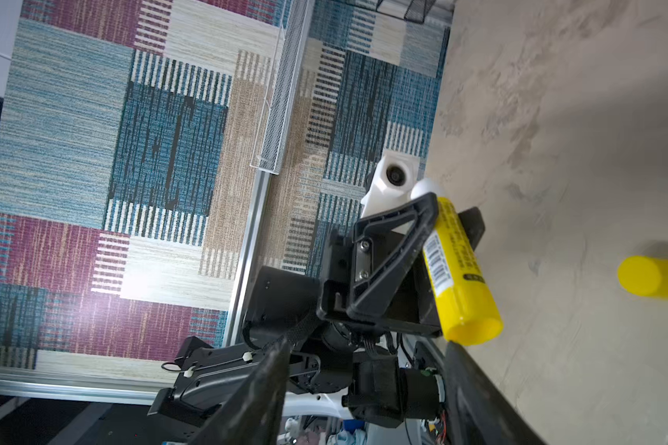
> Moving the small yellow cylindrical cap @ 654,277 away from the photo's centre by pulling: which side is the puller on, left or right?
right
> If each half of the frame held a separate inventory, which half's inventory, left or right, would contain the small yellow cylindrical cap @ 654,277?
right
